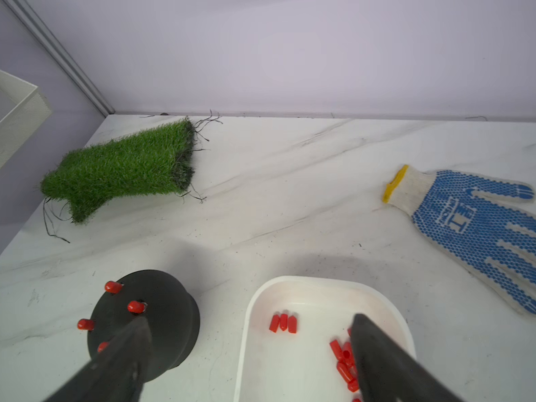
<question>what's the side-to-side gap from the fingers to the white tray located at <288, 373></question>
<answer>1.9 inches to the right</answer>
<question>How far in front of the tool tip does the white tray located at <288, 373> sit along the tool axis, ignoring sideways offset?</question>
<answer>~3.8 inches</answer>
<question>Find how much the white tray located at <288, 373> is above or below the end effector axis, per the wrist camera.</question>
<answer>8.3 inches down</answer>
